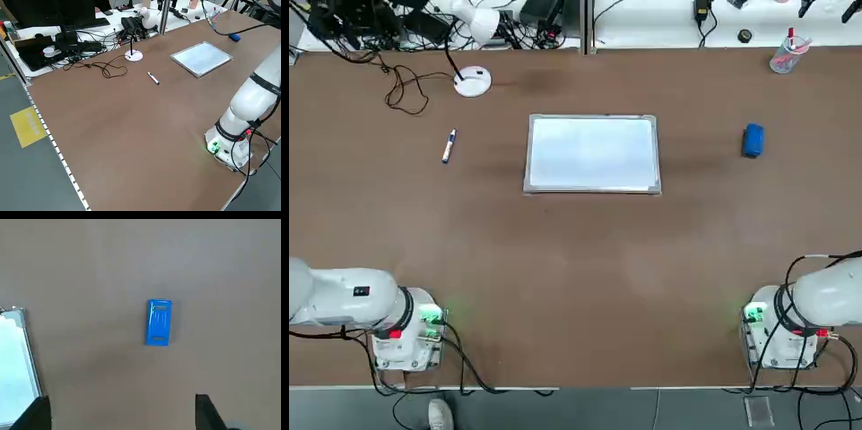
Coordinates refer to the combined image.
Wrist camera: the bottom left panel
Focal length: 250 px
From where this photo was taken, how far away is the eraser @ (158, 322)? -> 22.4in
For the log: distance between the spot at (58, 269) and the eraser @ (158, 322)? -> 10.8in
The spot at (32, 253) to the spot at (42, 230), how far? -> 2.4in
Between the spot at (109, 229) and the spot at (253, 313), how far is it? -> 15.9in
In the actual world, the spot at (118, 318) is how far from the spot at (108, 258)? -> 5.8in
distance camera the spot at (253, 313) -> 23.7in
